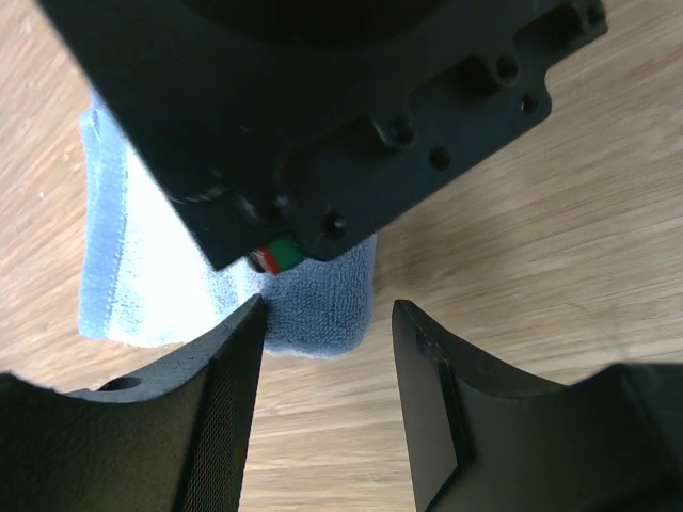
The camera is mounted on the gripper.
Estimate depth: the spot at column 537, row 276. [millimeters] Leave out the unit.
137

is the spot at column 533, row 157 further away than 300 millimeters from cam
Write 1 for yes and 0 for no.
0

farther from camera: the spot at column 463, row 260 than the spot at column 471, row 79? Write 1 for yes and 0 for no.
1

